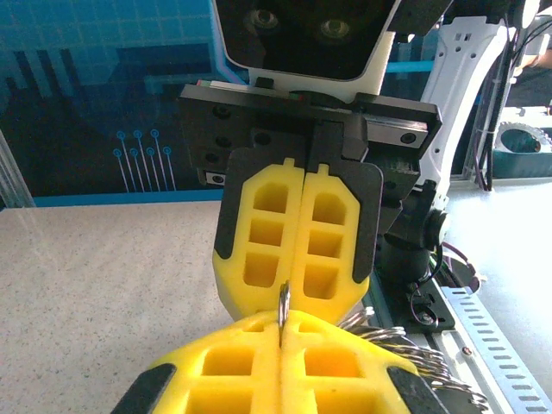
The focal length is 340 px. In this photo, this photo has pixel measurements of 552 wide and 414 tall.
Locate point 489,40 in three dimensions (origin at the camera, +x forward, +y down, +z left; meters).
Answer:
(0.349, -0.175, -0.224)

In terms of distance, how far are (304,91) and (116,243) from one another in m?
0.548

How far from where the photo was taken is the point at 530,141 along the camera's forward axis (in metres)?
0.745

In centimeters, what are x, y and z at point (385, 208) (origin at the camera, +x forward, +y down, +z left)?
(15.4, 0.1, -5.0)

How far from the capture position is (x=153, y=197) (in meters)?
0.739

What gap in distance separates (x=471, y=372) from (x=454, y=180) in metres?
0.480

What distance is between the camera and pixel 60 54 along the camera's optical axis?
628 mm

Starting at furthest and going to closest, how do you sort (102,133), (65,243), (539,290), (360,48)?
1. (102,133)
2. (65,243)
3. (539,290)
4. (360,48)

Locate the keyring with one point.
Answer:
[283,309]

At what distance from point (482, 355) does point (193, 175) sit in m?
0.609

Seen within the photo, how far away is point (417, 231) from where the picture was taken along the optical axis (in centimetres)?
38.1

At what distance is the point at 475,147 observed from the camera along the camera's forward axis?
27.33 inches

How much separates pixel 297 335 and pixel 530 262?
557 millimetres

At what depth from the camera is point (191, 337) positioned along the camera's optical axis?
15.88 inches

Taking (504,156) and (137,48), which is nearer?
(137,48)

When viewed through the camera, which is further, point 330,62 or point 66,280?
point 66,280

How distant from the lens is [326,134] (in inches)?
4.59

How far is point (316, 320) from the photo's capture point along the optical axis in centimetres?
8.3
